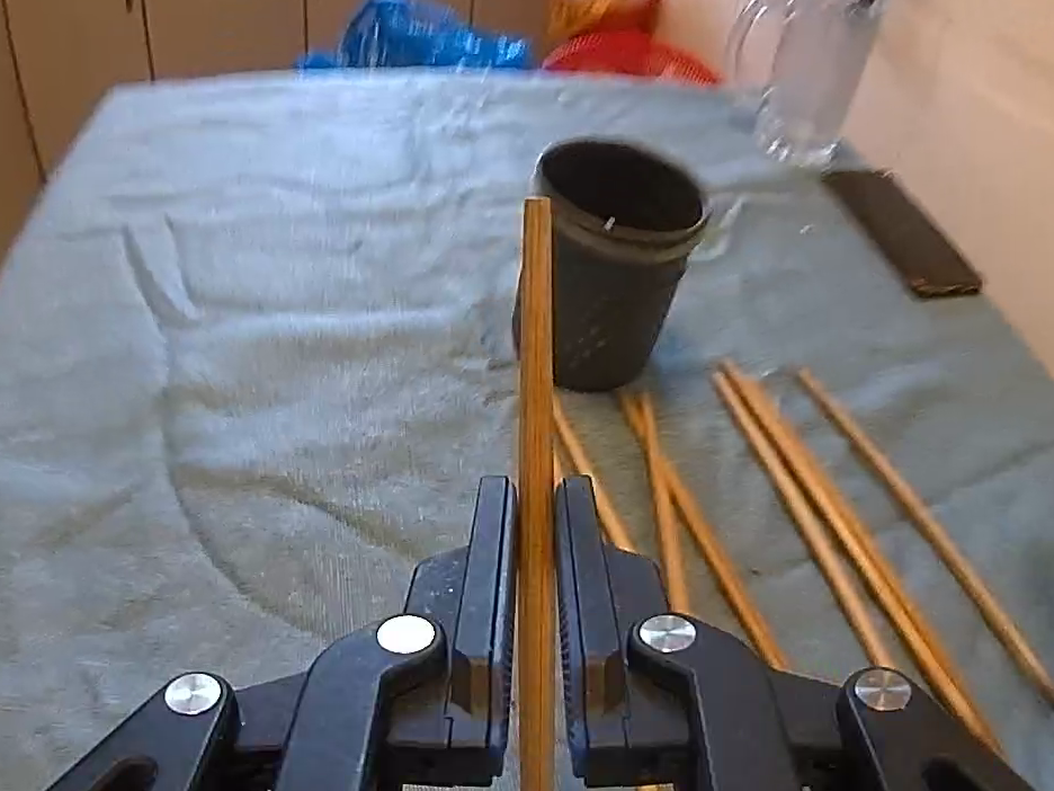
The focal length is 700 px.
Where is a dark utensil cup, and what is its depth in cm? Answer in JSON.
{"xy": [612, 290], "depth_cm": 30.1}
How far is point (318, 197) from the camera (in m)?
0.44
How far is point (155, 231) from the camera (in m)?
0.39
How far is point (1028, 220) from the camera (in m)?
0.54
